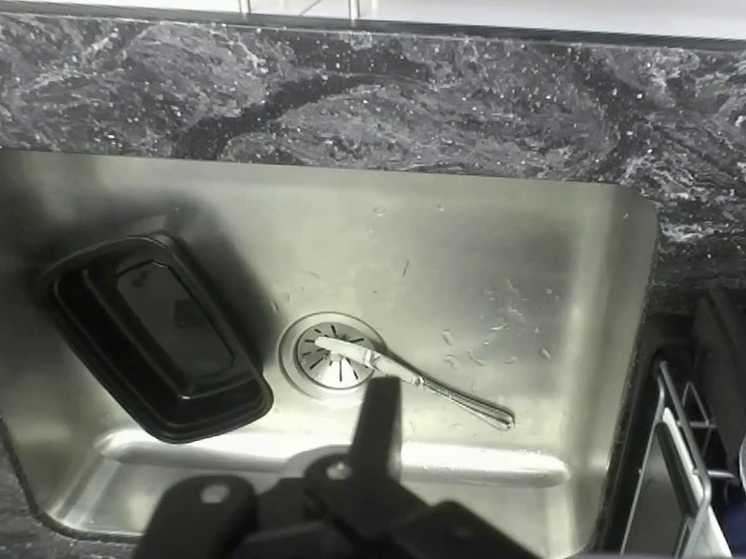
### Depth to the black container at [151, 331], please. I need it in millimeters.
About 706 mm.

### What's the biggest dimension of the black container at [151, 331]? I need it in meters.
About 0.216 m.

